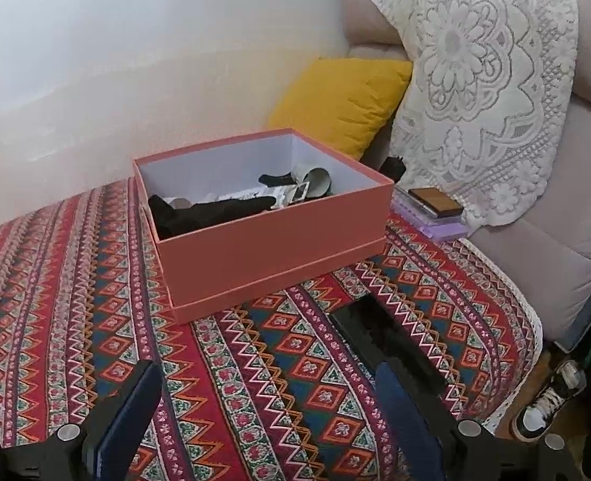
Depth of pixel (252, 88) from the viewer? Measure in centimetres. Leave out the unit. 90.9
Depth to pixel (187, 297), please. Measure in centimetres. Leave out the unit. 38.2
need distance pixel (446, 124) to pixel (167, 101)
Measure in centimetres. Leave out the unit. 71.7
Is pixel (446, 124) less than 40 cm out from the lens? True or false? False
does the camera sit more than 20 cm from pixel (376, 426)
True or false? True
